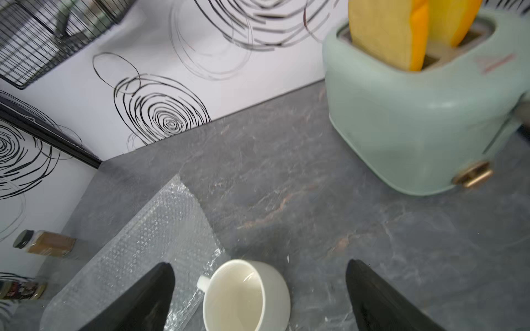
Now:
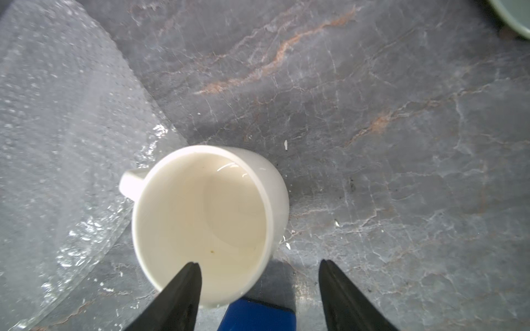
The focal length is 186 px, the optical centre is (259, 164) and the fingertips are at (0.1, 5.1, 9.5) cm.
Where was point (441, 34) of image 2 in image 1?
[366, 190]
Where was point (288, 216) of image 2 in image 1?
[292, 312]
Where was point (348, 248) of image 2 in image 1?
out of view
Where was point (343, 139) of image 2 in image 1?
[321, 254]
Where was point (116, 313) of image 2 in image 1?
out of view
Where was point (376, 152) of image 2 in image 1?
[343, 262]
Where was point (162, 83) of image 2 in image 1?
[220, 223]
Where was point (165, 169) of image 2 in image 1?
[220, 274]
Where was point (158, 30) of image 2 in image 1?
[221, 195]
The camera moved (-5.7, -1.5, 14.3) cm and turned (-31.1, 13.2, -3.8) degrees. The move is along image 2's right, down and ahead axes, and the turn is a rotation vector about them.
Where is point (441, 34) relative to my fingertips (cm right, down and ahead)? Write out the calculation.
Match in image 1: (366, 190)
Lens distortion: small
With the camera's turn undone = (366, 190) rotated by (31.1, -13.2, 3.8) degrees = (320, 93)
Shift in x = 320 - 441 = -121 px
Pixels from centre = 320 - 259 = 61 px
Depth = (focal length * move right - pixels from centre * move ahead) / shift = (186 * (-5.7) - 61 * 14.3) / (-121) = (-1060.2 - 872.3) / (-121) = -1932.5 / (-121) = 16.0 cm
Right of the camera: about 15.8 cm
Down from the camera: about -10.6 cm
Offset = (right, down, depth) - fingertips = (15.8, -10.6, 16.0) - (0.1, 5.1, 9.5) = (15.7, -15.7, 6.5) cm
Would the fingertips close on that exact spot? no
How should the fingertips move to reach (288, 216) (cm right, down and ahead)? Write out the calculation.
Match in image 1: (292, 312)
Lens distortion: small
With the camera's turn undone = (292, 312) rotated by (31.1, -13.2, 3.8) degrees = (241, 188)
Shift in x = 241 - 288 = -47 px
Pixels from centre = 241 - 259 = -18 px
Depth = (focal length * move right - pixels from centre * move ahead) / shift = (186 * (-5.7) - (-18) * 14.3) / (-47) = (-1060.2 - (-257.4)) / (-47) = -802.8 / (-47) = 17.1 cm
Right of the camera: about 2.6 cm
Down from the camera: about 4.4 cm
Offset = (right, down, depth) - fingertips = (2.6, 4.4, 17.1) - (0.1, 5.1, 9.5) = (2.5, -0.7, 7.6) cm
Would the fingertips close on that exact spot? no
